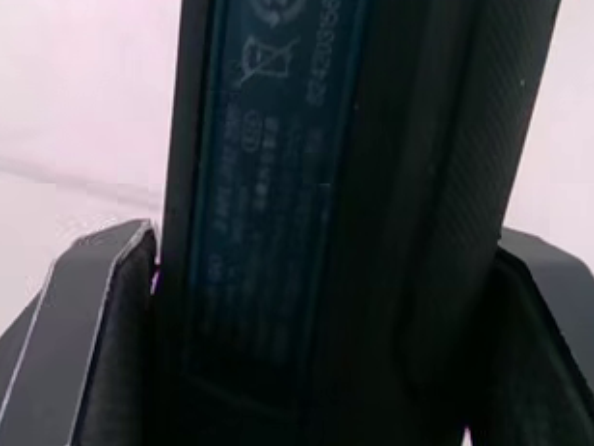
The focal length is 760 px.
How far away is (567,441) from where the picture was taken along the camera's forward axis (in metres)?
0.064

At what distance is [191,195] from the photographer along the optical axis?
0.232 ft

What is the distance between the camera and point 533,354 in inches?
2.75

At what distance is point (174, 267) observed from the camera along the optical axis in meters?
0.074

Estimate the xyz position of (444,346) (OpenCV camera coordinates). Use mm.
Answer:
(14, 12, 74)

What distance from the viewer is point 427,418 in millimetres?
76

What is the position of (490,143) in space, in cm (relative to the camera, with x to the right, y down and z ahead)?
(1.7, -0.7, 6.7)

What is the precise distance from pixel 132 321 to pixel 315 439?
0.072 feet

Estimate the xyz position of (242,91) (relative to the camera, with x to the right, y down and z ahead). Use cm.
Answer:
(-0.5, -1.1, 6.4)

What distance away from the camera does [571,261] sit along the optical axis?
7.8 centimetres

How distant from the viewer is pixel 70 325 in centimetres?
6.7

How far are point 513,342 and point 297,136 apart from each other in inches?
1.18

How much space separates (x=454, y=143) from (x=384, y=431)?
0.029 meters

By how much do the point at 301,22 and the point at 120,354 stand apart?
3.5 centimetres

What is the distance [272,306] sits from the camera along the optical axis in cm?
6.9

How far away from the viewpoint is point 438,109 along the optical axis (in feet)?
0.208

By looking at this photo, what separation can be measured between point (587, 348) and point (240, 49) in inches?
1.54
